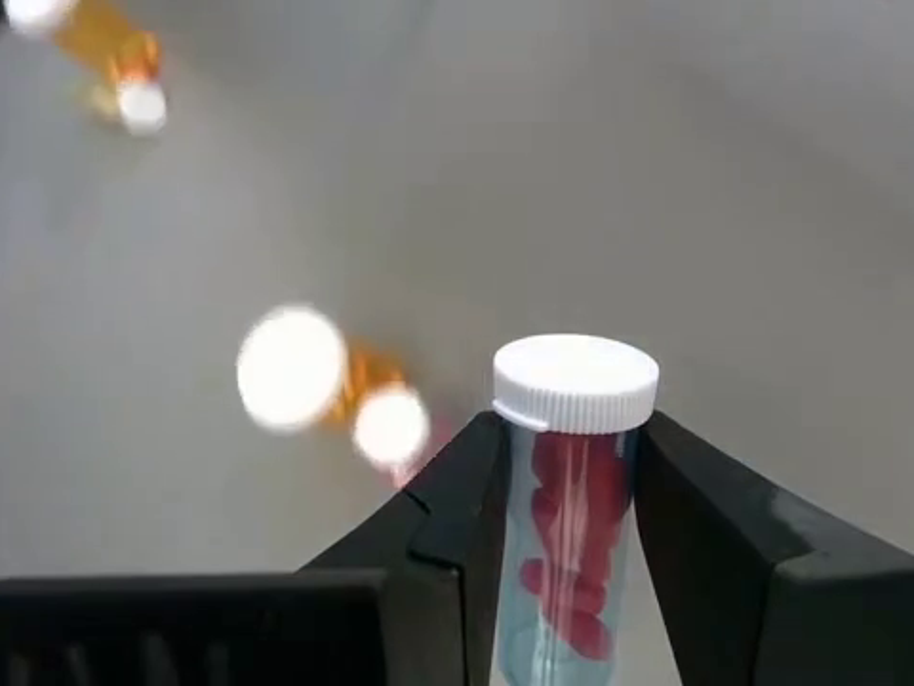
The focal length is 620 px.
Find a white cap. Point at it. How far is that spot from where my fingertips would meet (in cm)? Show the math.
Where the fingertips would meet: pixel (582, 448), depth: about 10.9 cm
White cap: pixel (576, 382), depth: about 9.3 cm
Forward = object depth - fingertip depth = 9.3 - 10.9 = -1.6 cm
Right of the fingertips: about -0.2 cm
Down from the fingertips: about -1.3 cm
Distance = sqrt(forward^2 + right^2 + down^2) = sqrt((-1.6)^2 + (-0.2)^2 + (-1.3)^2) = 2.1 cm
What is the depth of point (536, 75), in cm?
31.7
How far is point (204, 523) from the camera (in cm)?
30.7
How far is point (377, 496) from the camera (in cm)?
28.5
